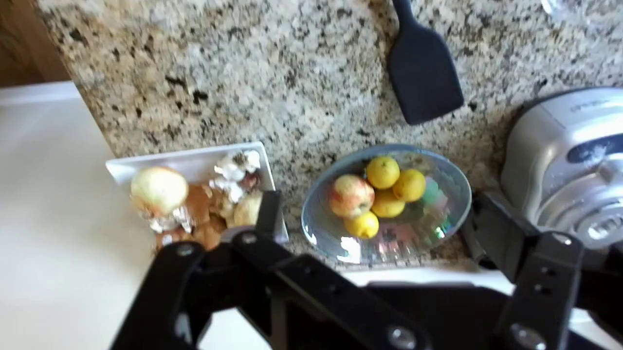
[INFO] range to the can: no can in this image
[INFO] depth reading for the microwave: no microwave visible
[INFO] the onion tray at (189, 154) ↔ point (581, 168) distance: 63.6 cm
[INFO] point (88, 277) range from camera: 77.5 cm
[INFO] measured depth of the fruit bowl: 66.0 cm
